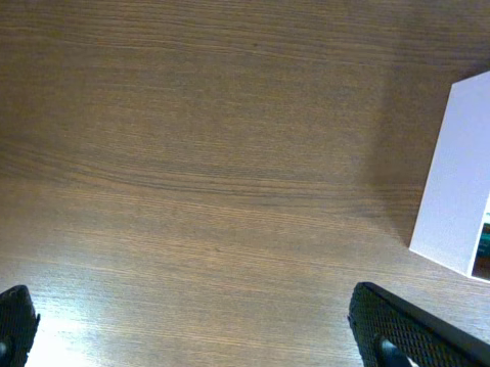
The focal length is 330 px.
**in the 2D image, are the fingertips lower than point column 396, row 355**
No.

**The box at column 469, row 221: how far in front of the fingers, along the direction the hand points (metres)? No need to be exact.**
0.18 m in the pointing direction.

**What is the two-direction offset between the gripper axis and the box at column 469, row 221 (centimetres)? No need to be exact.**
Move 24 cm to the right and 9 cm down.

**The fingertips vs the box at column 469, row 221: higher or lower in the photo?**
In the photo, the fingertips appear lower than the box at column 469, row 221.

